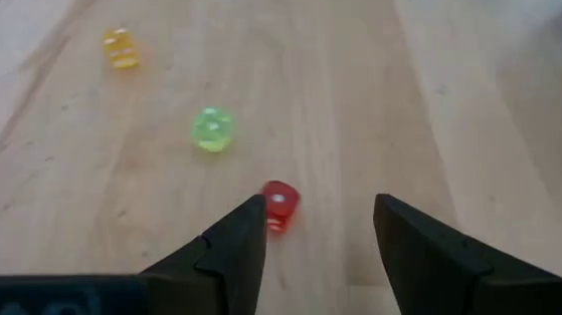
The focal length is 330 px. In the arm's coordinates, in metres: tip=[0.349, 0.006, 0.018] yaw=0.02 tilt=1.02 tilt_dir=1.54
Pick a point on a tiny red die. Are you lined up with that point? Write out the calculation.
Tiny red die: at (282, 211)
Going straight down, the gripper lands at: (312, 227)
Offset right in the picture ~ -0.012 m
Offset up in the picture ~ 0.002 m
Picture right, in the arm's axes = (cos(yaw), sin(yaw)) = (cos(0.02), sin(0.02)) = (1.000, 0.020)
Picture up, in the arm's axes = (-sin(yaw), cos(yaw)) = (-0.020, 1.000)
Move = offset right * picture right + offset up * picture up = -0.012 * (1.000, 0.020) + 0.002 * (-0.020, 1.000) = (-0.012, 0.002) m
Goal = tip + move = (0.349, 0.006) + (-0.012, 0.002) = (0.337, 0.008) m
Distance to move = sqrt((-0.012)**2 + 0.002**2) = 0.012 m
Lined up (within 0.02 m)? 0.012 < 0.02, so yes
